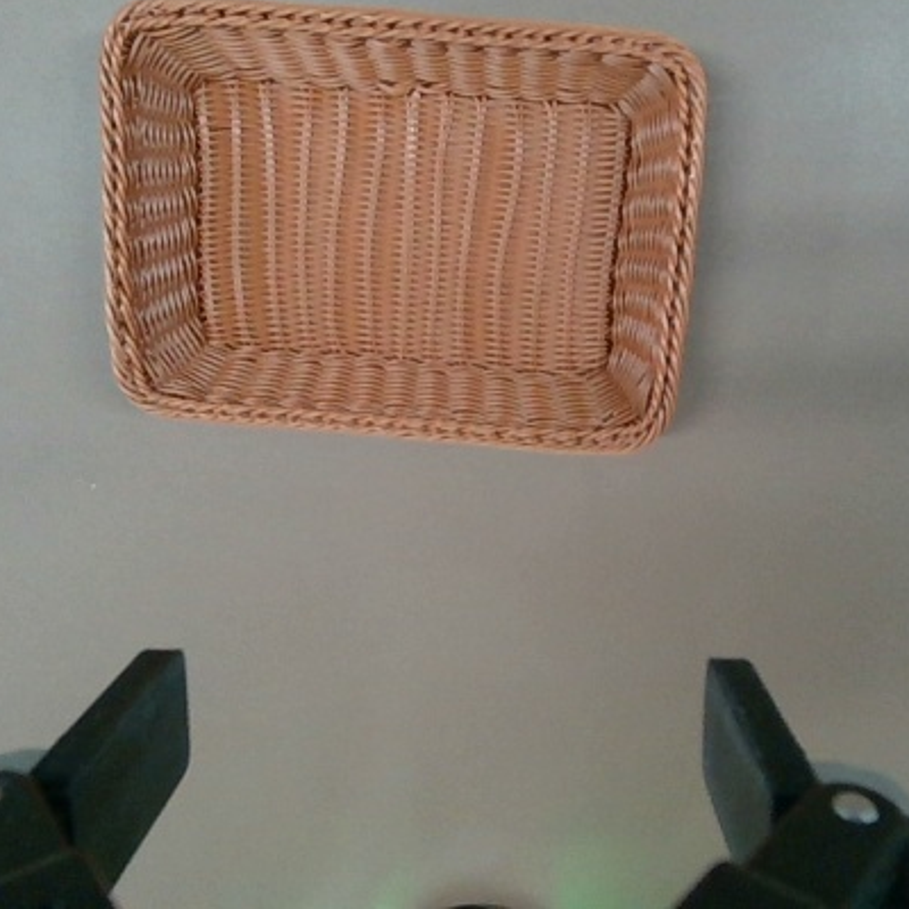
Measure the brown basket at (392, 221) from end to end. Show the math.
Real size ~ 34.2 cm
Edges: (105, 201), (692, 247)
Size in the image = sqrt((692 - 105)**2 + (247 - 201)**2) = 589 px
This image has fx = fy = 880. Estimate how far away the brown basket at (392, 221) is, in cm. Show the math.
Distance from the camera = focal length * real size / size in the image = 880 * 34.2 / 589 = 51.1 cm
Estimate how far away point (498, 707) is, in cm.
65.1
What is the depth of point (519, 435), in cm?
54.0
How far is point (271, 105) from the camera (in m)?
0.55
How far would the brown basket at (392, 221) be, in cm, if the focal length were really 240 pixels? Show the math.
Distance from the camera = focal length * real size / size in the image = 240 * 34.2 / 589 = 13.9 cm
